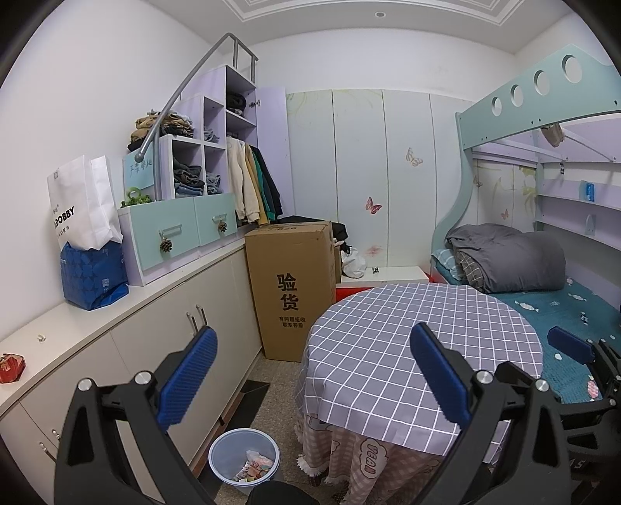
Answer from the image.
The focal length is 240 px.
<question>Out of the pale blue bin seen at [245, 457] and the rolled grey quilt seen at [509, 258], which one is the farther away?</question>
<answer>the rolled grey quilt</answer>
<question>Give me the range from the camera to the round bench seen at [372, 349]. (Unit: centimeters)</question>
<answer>approximately 45 cm</answer>
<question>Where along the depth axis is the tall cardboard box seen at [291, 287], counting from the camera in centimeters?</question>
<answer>approximately 130 cm</answer>
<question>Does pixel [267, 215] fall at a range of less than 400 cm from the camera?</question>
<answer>yes</answer>
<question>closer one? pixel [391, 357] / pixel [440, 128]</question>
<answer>pixel [391, 357]</answer>
